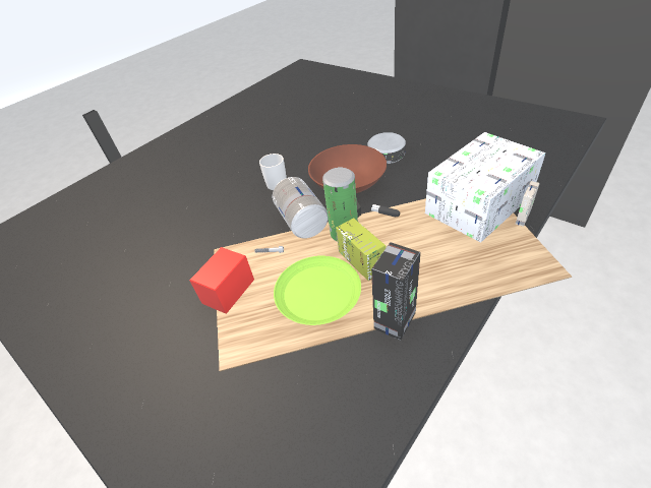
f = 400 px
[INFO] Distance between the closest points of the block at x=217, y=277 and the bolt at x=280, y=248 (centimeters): 5
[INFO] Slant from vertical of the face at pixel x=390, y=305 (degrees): 0
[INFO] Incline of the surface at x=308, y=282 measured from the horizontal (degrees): 0
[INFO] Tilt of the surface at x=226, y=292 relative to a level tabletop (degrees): 90
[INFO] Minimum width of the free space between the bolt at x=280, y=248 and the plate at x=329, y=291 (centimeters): 5
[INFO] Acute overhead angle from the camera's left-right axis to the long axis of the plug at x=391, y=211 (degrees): 29
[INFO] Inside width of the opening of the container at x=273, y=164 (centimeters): 5
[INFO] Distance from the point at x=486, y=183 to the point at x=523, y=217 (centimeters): 10
